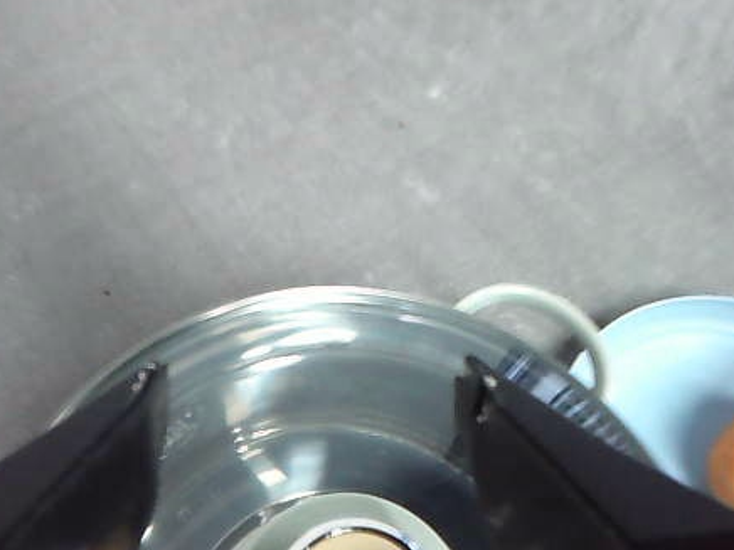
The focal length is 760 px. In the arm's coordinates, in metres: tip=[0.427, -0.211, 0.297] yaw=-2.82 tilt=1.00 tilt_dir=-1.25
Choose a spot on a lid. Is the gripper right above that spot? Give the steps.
Lid: at (319, 364)
Where the gripper would land: (314, 530)
Gap right in the image ~ 0.003 m
Gap up in the image ~ 0.077 m
Image right, in the arm's axes = (cos(yaw), sin(yaw)) = (cos(-2.82), sin(-2.82)) = (-0.949, -0.316)
Image up, in the arm's axes = (-sin(yaw), cos(yaw)) = (0.316, -0.949)
Move = gap right * image right + gap up * image up = 0.003 * (-0.949, -0.316) + 0.077 * (0.316, -0.949) = (0.021, -0.074) m
Goal = tip + move = (0.427, -0.211) + (0.021, -0.074) = (0.448, -0.285) m
Length of the move = sqrt(0.021**2 + (-0.074)**2) = 0.077 m
Lined up (within 0.02 m)? 0.077 >= 0.02, so no
